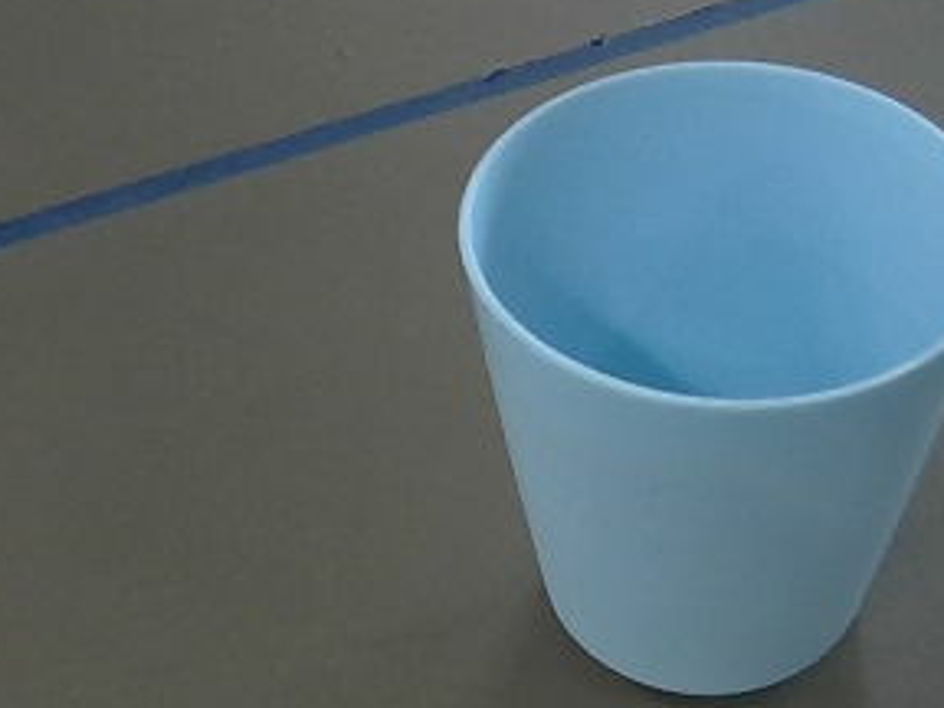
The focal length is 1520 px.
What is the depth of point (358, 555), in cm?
28.7
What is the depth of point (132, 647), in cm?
27.5
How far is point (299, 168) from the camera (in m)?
0.368
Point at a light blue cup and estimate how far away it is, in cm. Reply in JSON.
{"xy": [735, 263], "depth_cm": 26.1}
